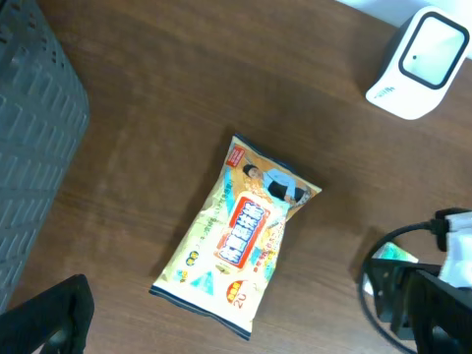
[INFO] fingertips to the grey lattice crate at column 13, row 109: 0.23 m
